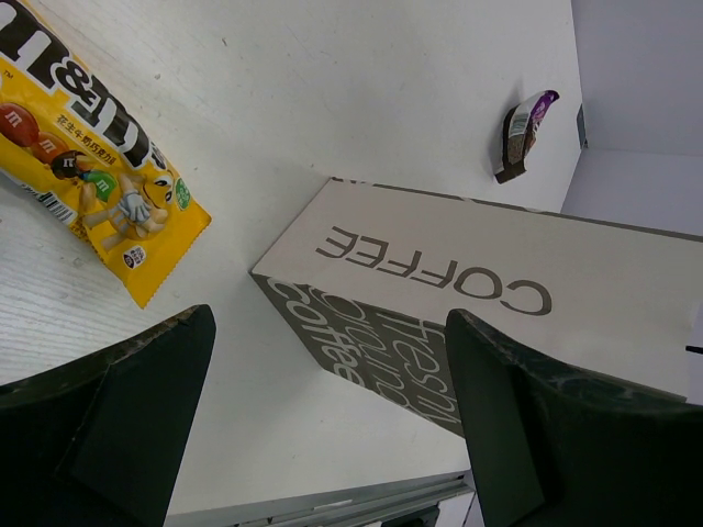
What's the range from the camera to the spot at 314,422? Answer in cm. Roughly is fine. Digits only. 37
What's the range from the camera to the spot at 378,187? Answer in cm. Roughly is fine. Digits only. 29
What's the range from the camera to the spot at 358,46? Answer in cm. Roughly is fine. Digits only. 30
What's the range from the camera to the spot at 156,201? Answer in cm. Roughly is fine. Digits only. 19
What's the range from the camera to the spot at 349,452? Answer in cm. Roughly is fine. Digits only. 43
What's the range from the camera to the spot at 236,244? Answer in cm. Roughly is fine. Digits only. 26
